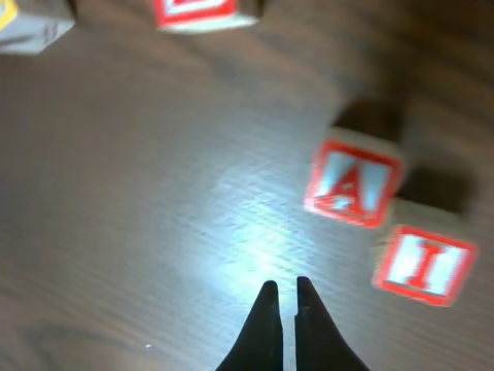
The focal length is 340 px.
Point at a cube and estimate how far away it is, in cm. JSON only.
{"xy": [185, 15], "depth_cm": 11.7}
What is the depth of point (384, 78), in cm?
13.8
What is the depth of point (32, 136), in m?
0.183
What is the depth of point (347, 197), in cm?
12.6
